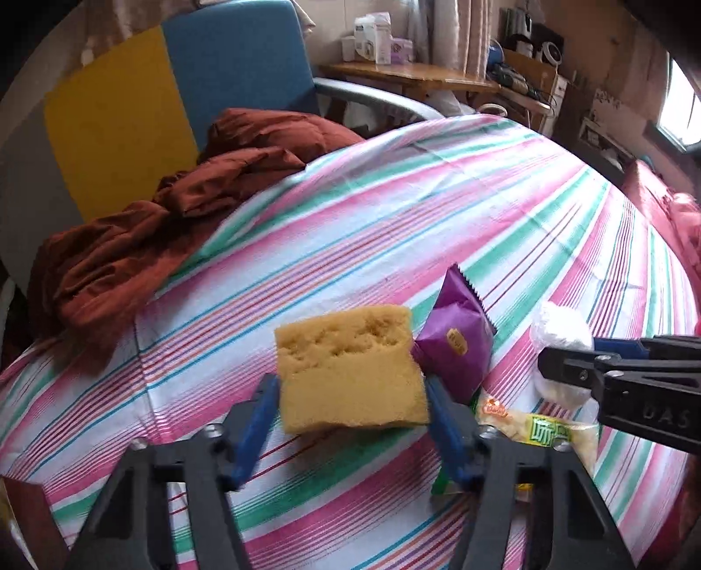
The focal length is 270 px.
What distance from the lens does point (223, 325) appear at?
162 mm

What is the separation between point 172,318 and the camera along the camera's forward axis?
0.539 feet

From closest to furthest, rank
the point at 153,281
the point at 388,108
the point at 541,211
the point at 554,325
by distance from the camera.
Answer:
the point at 554,325 → the point at 153,281 → the point at 541,211 → the point at 388,108

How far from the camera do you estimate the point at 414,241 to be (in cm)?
19.9

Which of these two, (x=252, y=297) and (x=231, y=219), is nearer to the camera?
(x=252, y=297)

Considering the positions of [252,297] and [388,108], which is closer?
[252,297]

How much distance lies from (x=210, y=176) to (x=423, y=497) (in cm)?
26.3

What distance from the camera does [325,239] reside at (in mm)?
201

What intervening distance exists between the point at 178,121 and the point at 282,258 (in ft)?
2.052

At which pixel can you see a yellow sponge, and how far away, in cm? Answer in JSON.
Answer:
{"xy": [351, 364], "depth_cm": 11.7}

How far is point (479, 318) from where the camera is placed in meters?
0.124

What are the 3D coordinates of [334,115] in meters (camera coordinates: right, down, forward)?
(-0.058, -0.824, 0.950)

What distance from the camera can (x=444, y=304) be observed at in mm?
135

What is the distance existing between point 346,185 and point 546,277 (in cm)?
20.0

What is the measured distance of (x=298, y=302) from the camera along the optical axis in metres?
0.171

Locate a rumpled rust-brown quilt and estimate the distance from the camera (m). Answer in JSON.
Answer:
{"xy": [132, 246], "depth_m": 0.160}

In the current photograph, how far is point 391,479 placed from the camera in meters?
0.113

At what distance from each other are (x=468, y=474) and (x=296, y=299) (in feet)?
0.462

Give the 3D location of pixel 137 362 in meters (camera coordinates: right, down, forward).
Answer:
(-0.150, 0.040, 0.145)

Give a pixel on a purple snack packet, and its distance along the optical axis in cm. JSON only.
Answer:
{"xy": [456, 347], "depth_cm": 11.6}
